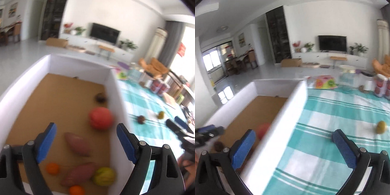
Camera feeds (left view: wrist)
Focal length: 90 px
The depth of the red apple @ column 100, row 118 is 239 millimetres.
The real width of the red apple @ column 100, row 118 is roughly 69 millimetres.
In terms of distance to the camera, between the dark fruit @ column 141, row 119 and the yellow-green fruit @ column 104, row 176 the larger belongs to the dark fruit.
